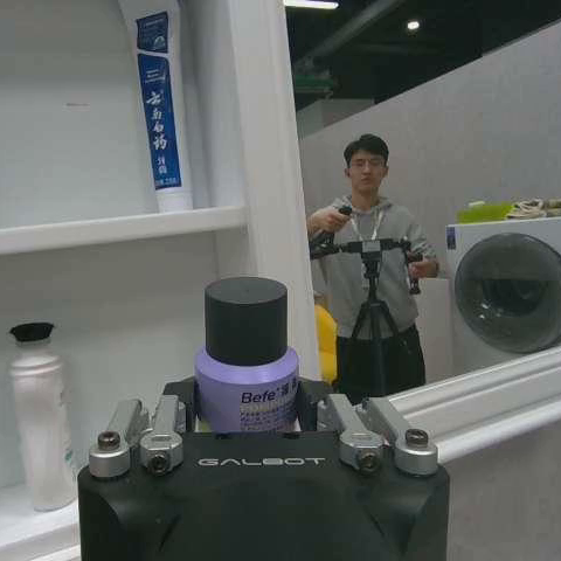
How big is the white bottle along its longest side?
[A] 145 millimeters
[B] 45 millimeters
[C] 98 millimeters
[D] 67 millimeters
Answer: A
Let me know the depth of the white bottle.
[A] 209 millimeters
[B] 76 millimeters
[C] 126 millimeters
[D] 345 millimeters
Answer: D
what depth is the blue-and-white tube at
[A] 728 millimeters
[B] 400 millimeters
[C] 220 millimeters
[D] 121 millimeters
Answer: B
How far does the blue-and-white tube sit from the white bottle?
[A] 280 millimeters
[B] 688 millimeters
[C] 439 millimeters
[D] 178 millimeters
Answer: A
